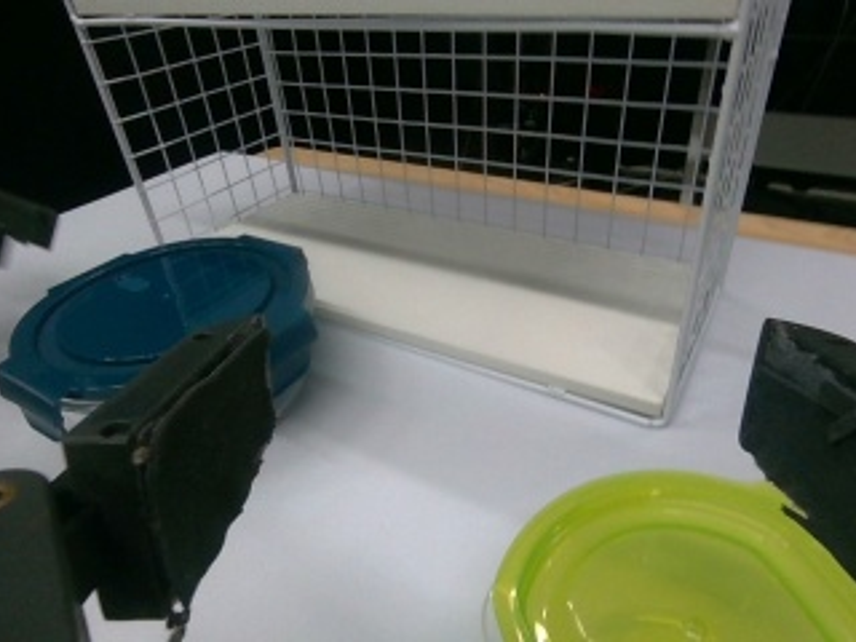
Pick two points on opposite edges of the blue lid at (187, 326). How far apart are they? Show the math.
Physical size ~ 14.3 cm
Edges: (4, 362), (309, 303)
Size in pixels = sqrt((309 - 4)**2 + (362 - 303)**2) = 311 px
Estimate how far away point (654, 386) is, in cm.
30.6
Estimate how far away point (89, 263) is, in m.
0.504
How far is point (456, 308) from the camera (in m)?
0.380
